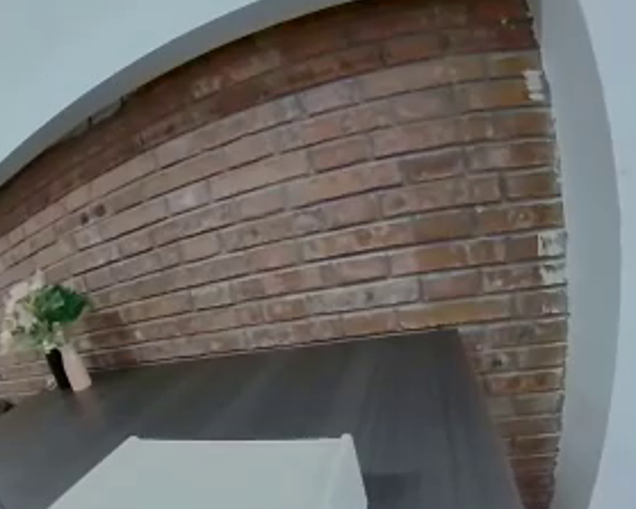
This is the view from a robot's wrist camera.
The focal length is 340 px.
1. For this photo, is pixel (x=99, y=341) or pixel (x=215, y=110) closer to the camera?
Pixel (x=215, y=110)
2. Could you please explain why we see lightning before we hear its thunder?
Light travels much faster than sound, so the flash reaches us first.
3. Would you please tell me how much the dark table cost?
Sorry, the photo can't show that.
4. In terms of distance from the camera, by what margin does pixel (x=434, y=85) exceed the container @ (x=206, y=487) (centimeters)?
42.7 centimeters
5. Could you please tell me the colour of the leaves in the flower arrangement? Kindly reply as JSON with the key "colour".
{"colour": "green"}
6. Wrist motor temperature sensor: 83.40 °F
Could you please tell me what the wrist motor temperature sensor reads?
It reads 83.40 °F.
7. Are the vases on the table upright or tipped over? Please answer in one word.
Upright
